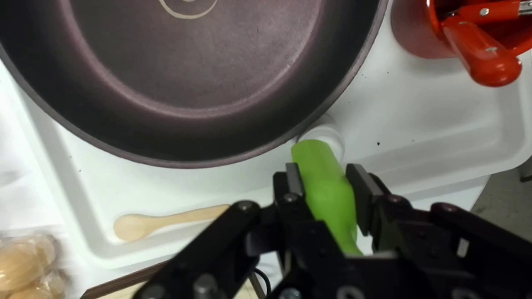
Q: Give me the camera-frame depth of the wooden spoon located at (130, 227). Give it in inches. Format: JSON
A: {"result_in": 12.8}
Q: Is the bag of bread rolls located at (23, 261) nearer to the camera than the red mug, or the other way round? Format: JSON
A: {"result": "red mug"}
